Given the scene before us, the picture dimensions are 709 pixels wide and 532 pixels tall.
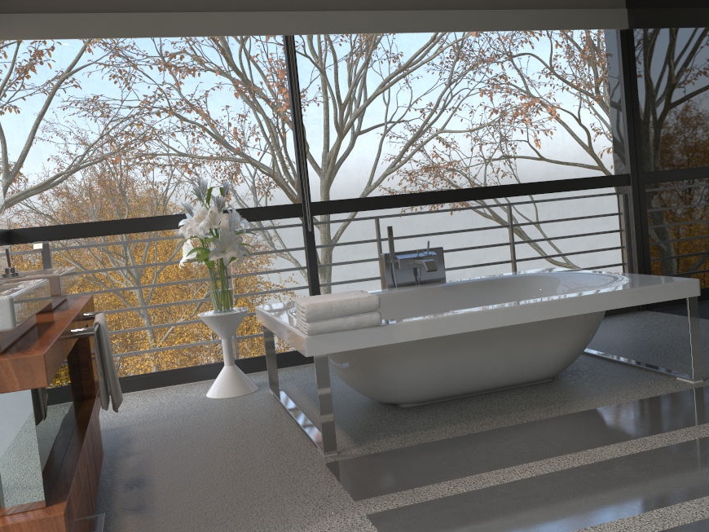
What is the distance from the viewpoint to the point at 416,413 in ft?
11.3

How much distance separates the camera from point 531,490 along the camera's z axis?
2410 mm

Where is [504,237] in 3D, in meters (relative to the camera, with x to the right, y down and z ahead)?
(1.44, -0.27, 6.88)

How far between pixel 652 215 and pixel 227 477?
13.0 ft

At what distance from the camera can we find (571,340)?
357 centimetres

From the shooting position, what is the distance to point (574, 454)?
2695 mm

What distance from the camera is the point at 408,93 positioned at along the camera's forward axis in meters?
6.82

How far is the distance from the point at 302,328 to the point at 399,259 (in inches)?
58.9

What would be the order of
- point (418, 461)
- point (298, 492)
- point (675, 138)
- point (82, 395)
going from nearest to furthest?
1. point (298, 492)
2. point (418, 461)
3. point (82, 395)
4. point (675, 138)

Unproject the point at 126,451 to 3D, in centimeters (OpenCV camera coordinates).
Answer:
(-103, 84, 333)

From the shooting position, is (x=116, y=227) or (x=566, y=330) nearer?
(x=566, y=330)

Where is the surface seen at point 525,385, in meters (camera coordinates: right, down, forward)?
(0.88, 0.62, 3.73)

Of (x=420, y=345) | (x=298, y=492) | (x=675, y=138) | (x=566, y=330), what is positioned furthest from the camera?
(x=675, y=138)

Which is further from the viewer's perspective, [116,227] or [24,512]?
[116,227]

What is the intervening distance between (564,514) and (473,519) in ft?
0.91

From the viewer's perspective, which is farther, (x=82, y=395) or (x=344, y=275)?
(x=344, y=275)

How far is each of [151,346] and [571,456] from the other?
34.7 m

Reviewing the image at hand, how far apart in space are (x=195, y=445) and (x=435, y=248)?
1.96m

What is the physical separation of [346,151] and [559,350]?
1519cm

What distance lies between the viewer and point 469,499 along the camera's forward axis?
2.38m

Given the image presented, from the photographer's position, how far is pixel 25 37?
4.29m

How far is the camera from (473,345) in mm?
3382

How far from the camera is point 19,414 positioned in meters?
1.84
